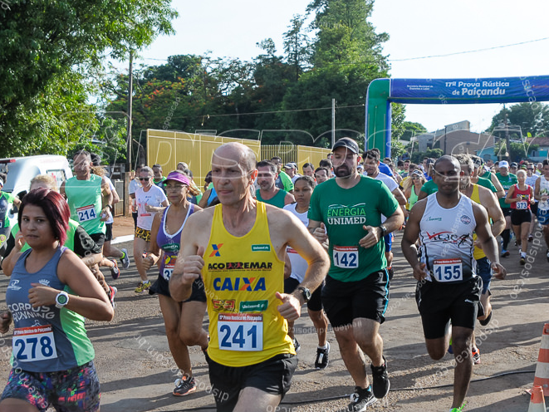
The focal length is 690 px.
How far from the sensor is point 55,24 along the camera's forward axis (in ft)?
54.3

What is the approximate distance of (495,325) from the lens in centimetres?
807

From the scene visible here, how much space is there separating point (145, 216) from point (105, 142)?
13.2 meters

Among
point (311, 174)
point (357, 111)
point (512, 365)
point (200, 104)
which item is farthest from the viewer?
point (200, 104)

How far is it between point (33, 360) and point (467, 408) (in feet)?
10.6

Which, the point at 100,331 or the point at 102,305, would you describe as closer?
the point at 102,305

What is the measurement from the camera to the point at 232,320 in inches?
139

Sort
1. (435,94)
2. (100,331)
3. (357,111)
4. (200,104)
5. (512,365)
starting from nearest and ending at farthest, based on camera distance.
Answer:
(512,365) → (100,331) → (435,94) → (357,111) → (200,104)

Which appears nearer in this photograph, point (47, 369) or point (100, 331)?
point (47, 369)

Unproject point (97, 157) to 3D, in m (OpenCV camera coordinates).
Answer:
(-2.94, -0.82, 11.69)

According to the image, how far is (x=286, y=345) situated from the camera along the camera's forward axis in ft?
11.7

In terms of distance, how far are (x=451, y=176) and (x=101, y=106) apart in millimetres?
18575

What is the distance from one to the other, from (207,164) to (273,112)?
97.8 feet

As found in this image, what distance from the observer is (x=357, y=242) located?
5.36 meters

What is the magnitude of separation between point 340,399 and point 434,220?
1595 mm

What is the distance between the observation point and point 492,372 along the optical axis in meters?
6.16

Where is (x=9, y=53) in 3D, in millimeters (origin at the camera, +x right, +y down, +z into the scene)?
(-5936, -3427, 15744)

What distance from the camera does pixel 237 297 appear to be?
354 cm

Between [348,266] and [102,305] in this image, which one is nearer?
[102,305]

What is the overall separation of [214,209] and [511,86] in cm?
1791

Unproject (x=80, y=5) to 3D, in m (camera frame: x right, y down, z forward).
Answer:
(-4.73, -4.89, 16.96)

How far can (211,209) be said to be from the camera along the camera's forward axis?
12.2 feet

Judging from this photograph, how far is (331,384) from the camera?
5968 mm
